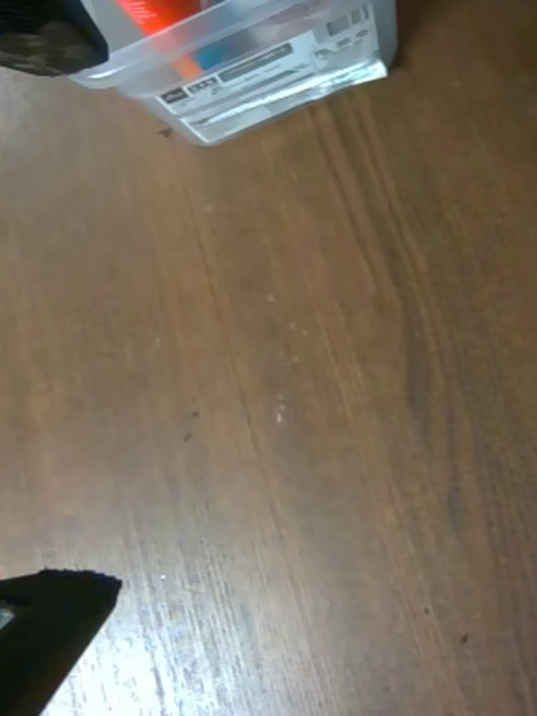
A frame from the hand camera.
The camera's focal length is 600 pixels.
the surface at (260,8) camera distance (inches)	7.4
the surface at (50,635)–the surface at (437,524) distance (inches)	8.3
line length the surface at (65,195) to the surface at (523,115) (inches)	9.1
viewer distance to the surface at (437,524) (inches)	10.2
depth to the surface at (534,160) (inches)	9.9
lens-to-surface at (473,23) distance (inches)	10.3
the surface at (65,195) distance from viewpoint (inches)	12.5
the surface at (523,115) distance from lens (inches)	10.0
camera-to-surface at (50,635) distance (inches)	3.0
